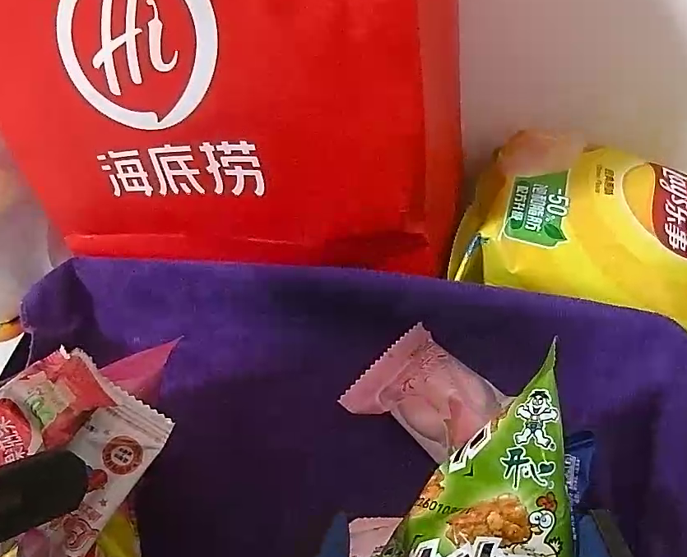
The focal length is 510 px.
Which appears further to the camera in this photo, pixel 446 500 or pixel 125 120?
pixel 125 120

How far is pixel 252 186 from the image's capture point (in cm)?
20.6

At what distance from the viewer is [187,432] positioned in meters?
0.216

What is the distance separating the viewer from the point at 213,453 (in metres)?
0.206

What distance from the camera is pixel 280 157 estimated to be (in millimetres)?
191

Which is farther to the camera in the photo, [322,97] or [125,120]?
[125,120]

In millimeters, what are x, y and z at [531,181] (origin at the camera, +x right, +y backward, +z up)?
(85, -225, 48)

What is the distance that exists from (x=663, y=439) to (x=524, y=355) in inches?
2.61

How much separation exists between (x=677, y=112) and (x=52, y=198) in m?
0.344

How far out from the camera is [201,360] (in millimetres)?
241

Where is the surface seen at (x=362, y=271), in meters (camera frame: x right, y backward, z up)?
(0.008, -0.218, 0.003)

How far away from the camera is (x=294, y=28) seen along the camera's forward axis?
0.491 feet

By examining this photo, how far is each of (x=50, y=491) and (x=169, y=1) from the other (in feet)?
0.511

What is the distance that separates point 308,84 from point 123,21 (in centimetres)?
8.1

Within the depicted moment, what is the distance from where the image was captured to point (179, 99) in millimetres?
184

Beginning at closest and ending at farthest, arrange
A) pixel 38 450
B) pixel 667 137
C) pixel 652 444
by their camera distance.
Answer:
pixel 38 450 → pixel 652 444 → pixel 667 137

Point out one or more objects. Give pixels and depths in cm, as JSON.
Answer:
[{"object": "green triangular packet", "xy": [494, 539], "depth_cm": 9.5}, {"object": "red paper bag", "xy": [205, 79], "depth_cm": 17.4}, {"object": "yellow crisp bag", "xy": [601, 235], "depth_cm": 20.5}]

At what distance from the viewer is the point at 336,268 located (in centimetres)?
22.2
